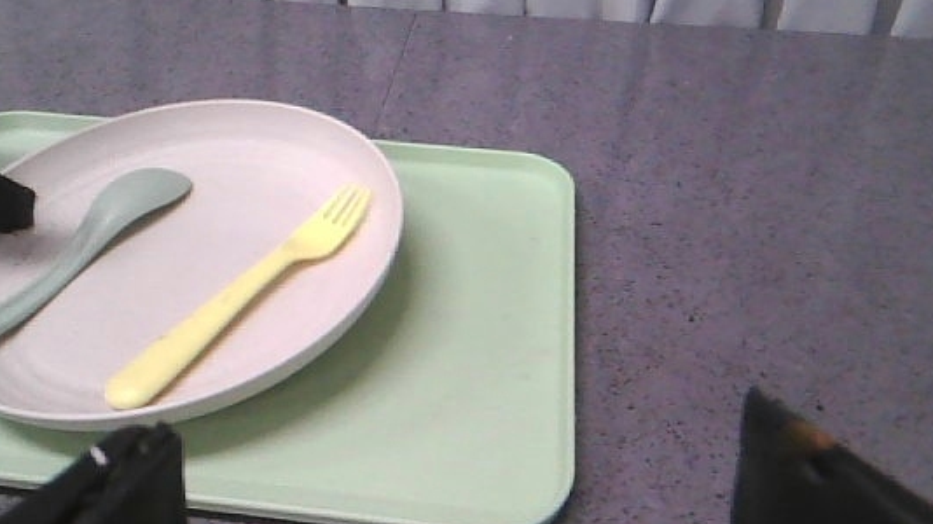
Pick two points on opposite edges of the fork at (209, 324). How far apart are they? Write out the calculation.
Physical span ≈ 16.9 cm
Opposite edges: (112, 405), (370, 193)
Apparent span = √((370 - 112)² + (405 - 193)²) = 334 px
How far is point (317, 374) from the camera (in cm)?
38.4
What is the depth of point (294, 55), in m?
0.653
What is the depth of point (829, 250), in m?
0.465
